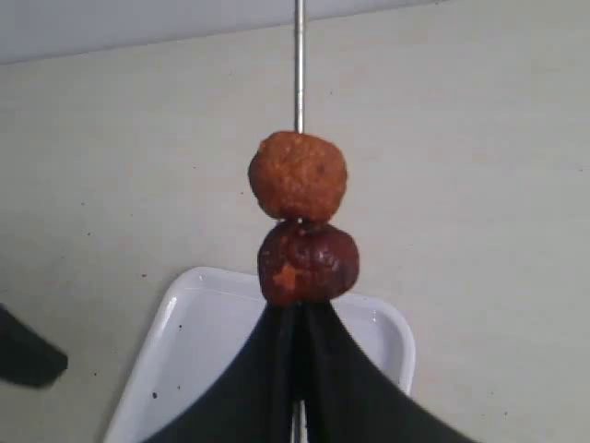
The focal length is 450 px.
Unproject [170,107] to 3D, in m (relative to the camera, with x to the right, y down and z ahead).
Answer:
(-0.131, -0.103, 0.483)

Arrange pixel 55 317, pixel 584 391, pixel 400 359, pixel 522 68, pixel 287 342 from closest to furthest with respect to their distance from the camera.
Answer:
pixel 287 342
pixel 584 391
pixel 400 359
pixel 522 68
pixel 55 317

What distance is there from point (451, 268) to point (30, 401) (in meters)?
0.34

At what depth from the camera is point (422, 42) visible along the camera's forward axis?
1.221 ft

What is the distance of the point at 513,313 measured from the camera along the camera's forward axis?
0.25 meters

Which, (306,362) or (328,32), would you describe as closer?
(306,362)

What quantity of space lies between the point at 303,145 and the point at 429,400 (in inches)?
7.63

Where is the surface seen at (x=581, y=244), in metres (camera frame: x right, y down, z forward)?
(0.156, 0.021, 0.249)

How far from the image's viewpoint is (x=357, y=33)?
41.2 centimetres

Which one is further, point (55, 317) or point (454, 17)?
point (55, 317)

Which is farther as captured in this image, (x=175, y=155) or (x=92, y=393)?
(x=175, y=155)

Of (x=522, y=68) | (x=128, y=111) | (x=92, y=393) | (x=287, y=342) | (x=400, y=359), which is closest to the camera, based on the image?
(x=287, y=342)

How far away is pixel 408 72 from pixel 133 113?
1.006 feet

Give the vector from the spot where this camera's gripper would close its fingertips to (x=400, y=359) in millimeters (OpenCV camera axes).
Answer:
(59, 53, 137)

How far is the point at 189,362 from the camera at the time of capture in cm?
31.8

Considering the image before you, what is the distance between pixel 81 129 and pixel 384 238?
0.41 m

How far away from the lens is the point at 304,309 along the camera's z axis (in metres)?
0.11

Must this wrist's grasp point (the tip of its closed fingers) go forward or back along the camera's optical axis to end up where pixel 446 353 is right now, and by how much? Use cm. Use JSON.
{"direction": "forward", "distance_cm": 13.2}

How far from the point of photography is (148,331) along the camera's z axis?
0.35 meters

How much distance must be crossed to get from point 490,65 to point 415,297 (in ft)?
0.59

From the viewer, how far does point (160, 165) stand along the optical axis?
442 mm

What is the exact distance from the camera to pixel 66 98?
23.35 inches

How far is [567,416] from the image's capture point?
216 mm

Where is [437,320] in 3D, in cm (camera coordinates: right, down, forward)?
(8.3, 6.7, 26.3)

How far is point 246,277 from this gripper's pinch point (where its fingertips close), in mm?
207

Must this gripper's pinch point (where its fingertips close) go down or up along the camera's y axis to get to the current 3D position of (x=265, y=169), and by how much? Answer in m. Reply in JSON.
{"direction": "up", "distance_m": 0.042}

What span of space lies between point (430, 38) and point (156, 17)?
1.078ft
